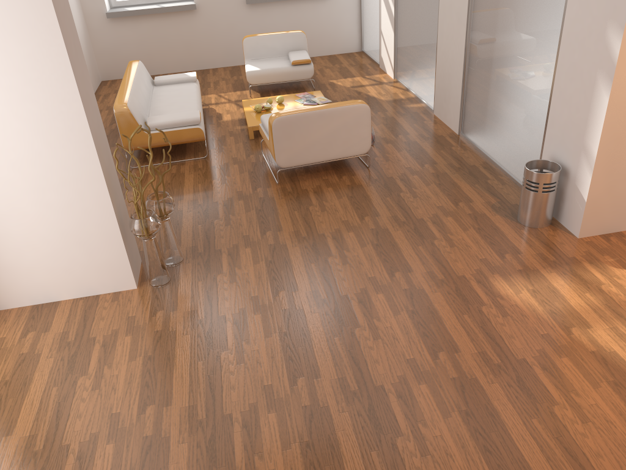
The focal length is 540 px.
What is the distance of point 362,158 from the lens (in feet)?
17.6

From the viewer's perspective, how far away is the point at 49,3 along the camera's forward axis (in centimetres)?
280

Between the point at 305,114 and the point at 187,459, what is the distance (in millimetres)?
3049

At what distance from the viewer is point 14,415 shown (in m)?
2.86

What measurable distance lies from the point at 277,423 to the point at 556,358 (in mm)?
1544

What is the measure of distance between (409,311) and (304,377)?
2.69 feet

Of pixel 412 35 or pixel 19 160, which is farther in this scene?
pixel 412 35

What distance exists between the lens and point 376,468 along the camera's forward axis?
245 cm

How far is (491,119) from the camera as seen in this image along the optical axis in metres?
4.99

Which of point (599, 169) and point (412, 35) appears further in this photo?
point (412, 35)

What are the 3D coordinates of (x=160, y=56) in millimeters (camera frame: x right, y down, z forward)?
(-2429, -2838, 8633)

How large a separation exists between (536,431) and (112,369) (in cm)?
227

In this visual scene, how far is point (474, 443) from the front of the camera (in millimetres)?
2524

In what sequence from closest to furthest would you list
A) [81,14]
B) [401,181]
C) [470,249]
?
[470,249] < [401,181] < [81,14]

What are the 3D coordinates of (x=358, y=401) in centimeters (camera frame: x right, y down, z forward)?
(23, 85, 279)

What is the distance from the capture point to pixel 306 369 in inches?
118

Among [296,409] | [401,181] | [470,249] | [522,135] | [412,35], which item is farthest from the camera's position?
[412,35]

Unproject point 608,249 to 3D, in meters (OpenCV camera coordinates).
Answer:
(2.06, 0.10, 3.77)

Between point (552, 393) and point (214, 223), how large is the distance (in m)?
2.81

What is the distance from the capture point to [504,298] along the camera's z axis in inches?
134

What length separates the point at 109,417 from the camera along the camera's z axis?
9.20 feet

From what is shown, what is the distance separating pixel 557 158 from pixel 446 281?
1.34m
